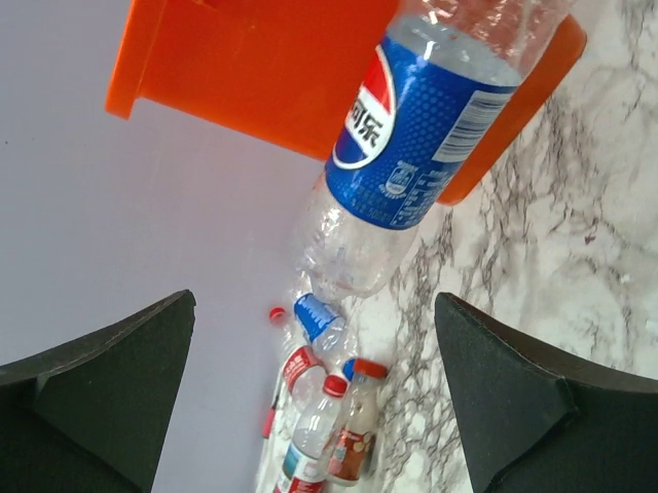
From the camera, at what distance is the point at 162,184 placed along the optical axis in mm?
661

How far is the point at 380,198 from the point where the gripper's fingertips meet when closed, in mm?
60

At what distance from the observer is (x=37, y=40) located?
565 millimetres

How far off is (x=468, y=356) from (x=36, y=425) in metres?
0.10

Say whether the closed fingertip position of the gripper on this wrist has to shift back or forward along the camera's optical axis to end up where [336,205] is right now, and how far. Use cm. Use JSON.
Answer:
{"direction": "forward", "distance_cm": 4.5}

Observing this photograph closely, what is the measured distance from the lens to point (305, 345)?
644 mm

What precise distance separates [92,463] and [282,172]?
0.71 m

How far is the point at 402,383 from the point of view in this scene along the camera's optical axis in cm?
49.7

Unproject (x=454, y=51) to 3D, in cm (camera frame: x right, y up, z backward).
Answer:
(4.2, 6.9, -13.7)

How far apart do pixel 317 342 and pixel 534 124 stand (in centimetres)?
40.4

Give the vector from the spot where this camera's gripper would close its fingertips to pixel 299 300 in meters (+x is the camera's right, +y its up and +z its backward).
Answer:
(-0.046, -0.061, -0.508)

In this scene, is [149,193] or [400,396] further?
[149,193]

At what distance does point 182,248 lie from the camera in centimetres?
68.2

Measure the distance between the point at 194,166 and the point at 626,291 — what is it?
62.2 cm

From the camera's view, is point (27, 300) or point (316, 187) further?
point (27, 300)

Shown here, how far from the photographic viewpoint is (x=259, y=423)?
2.527ft

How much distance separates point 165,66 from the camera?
29.3cm

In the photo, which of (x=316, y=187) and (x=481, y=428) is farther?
(x=316, y=187)

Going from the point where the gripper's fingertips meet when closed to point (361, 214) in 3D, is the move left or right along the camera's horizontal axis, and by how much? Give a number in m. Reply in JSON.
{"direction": "right", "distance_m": 0.020}

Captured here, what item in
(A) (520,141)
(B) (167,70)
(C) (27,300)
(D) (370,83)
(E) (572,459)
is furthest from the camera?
(C) (27,300)

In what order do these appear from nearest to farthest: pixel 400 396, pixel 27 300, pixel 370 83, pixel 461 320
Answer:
1. pixel 461 320
2. pixel 370 83
3. pixel 400 396
4. pixel 27 300

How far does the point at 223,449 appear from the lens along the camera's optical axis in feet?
2.41

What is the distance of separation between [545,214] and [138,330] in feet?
1.29

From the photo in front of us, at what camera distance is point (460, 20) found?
0.441 ft

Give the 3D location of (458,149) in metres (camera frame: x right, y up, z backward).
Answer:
(0.051, 0.041, -0.163)

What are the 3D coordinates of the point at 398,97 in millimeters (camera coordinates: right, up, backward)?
(25, 59, -153)

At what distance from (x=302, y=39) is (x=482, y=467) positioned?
0.31 meters
